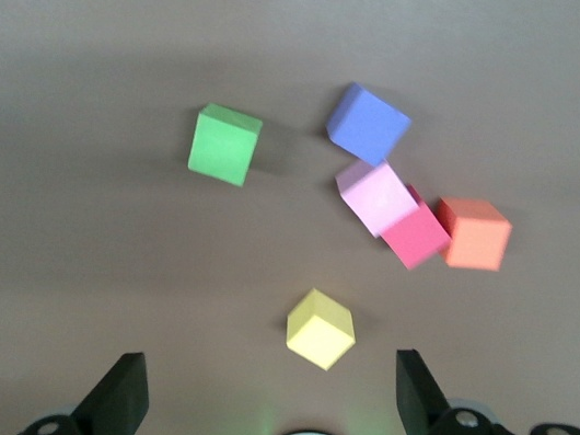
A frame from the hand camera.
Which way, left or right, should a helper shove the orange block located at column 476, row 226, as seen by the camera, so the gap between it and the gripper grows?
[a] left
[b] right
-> b
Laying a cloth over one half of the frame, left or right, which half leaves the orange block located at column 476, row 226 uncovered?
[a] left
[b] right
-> a
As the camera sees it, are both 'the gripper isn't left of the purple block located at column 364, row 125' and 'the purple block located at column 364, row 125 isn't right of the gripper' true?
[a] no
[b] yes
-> a
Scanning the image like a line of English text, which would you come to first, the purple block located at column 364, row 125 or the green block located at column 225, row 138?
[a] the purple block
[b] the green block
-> b
